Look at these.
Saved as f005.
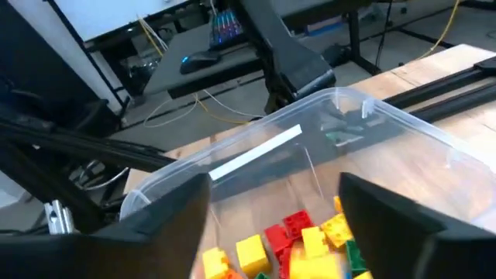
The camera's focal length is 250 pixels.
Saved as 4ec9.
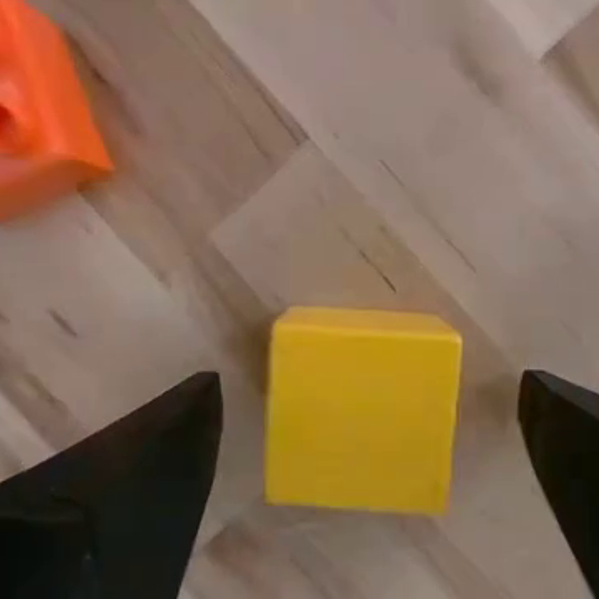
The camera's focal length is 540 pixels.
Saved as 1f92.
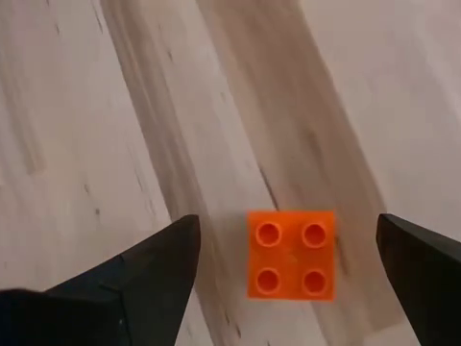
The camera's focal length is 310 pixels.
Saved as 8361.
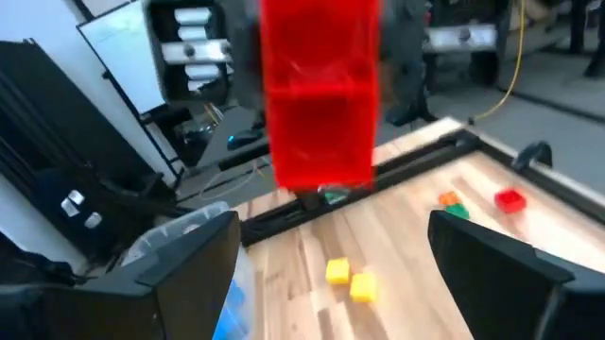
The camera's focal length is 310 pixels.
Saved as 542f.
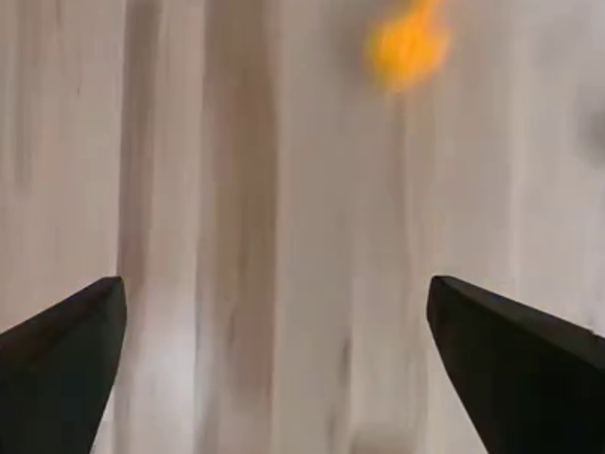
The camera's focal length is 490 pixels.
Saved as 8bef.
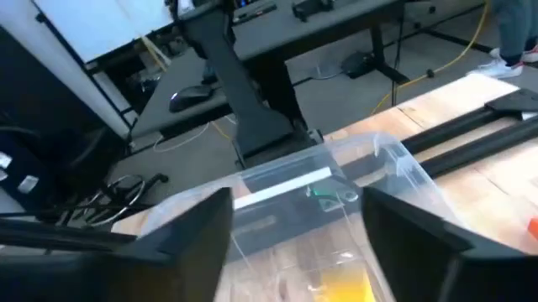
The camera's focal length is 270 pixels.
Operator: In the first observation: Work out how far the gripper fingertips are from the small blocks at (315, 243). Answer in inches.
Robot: I'd put it at 7.5 inches.
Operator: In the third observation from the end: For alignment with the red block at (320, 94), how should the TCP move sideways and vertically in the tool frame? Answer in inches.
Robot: 0.3 inches to the left and 1.8 inches up.
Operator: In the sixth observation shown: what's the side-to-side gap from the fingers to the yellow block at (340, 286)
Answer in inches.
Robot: My estimate is 2.5 inches to the right.
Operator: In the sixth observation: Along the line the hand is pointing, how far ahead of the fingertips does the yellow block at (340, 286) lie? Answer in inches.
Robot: I'd say 5.4 inches.
